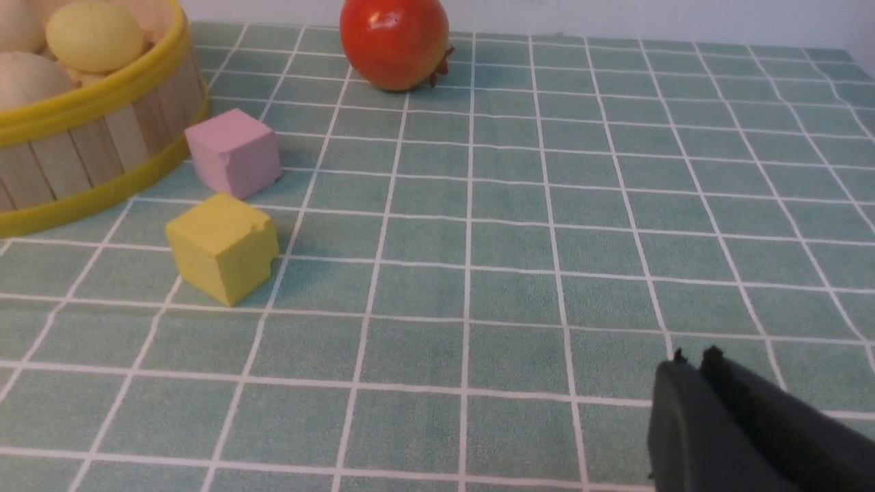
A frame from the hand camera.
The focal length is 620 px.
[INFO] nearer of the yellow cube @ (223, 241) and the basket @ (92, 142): the yellow cube
